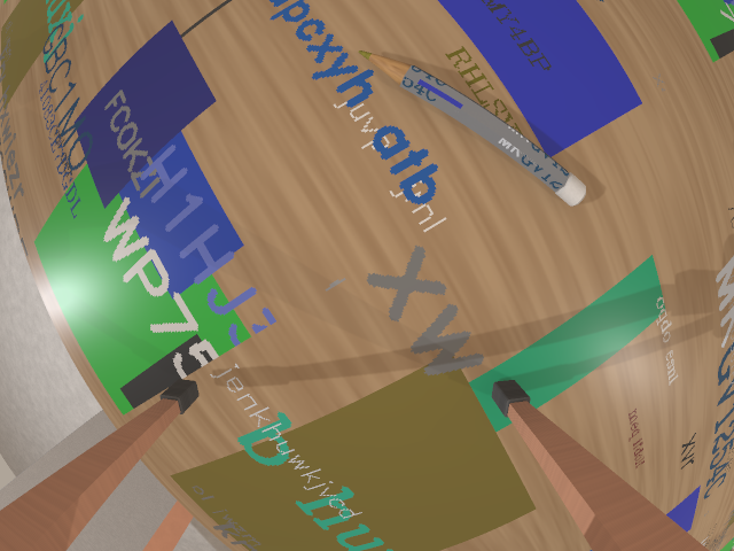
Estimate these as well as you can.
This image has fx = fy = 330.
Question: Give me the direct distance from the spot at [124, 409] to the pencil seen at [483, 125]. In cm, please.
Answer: 19.2 centimeters

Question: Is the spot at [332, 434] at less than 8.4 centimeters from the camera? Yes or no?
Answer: no

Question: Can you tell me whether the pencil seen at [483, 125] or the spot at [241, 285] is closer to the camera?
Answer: The closer one is the pencil seen at [483, 125].

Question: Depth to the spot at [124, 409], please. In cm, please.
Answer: I'd estimate 12.4 centimeters.

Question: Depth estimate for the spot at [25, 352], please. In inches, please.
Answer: 47.7 inches, roughly.

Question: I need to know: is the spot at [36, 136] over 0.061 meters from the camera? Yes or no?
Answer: yes

